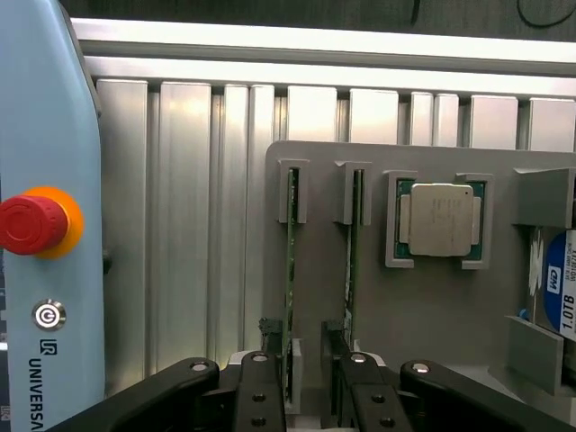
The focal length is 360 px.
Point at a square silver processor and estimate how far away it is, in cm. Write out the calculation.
Location: (441, 206)
Endpoints: (439, 256), (442, 184)
Size in pixels = √((442 − 439)² + (256 − 184)²) = 72 px
True size ≈ 4.3 cm
Depth = focal length × true size ÷ size in pixels = 360 × 4.3 ÷ 72 = 21.5 cm
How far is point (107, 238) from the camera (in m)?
0.222
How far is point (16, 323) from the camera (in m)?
0.187
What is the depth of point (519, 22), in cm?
110.7
